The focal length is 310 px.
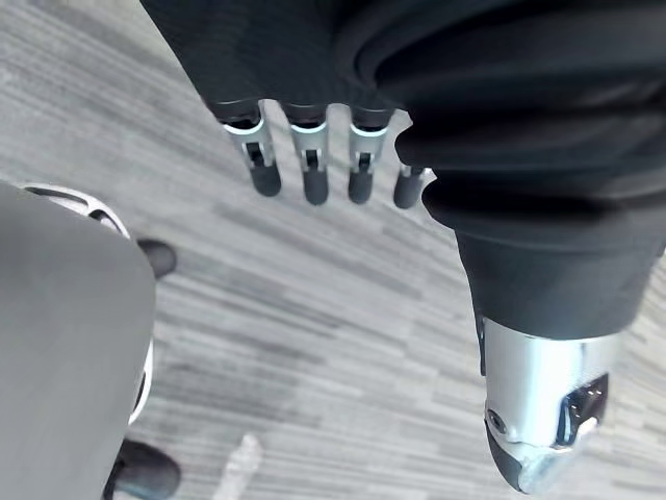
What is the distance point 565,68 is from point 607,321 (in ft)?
0.203

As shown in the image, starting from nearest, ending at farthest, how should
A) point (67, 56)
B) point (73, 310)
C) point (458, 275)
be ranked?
1. point (73, 310)
2. point (67, 56)
3. point (458, 275)

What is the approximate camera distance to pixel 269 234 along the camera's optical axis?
0.573 metres

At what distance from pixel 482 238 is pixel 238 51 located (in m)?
0.072

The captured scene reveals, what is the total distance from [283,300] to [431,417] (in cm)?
45.0

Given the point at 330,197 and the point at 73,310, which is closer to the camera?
the point at 73,310

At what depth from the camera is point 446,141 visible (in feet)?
0.202

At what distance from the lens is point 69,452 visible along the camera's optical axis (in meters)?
0.148

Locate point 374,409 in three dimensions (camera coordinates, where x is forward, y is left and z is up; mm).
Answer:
(658, -70, -314)

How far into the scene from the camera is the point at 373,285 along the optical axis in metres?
0.667

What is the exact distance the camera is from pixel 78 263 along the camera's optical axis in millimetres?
160

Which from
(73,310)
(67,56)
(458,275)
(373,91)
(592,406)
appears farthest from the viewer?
(458,275)

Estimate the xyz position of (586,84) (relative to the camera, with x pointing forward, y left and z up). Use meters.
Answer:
(0.042, -0.034, 0.024)

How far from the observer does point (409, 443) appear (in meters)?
0.695

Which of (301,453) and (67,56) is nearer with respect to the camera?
(67,56)

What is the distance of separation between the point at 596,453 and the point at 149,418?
1.312 m

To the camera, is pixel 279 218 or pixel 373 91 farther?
pixel 279 218

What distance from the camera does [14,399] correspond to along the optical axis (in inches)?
4.85

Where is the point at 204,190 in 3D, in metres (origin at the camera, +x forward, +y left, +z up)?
(0.526, 0.229, 0.119)

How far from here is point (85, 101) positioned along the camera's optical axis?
1.505ft

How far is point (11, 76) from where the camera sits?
0.420 meters

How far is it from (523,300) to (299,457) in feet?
2.096

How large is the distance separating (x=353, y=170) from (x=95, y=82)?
51.7 centimetres
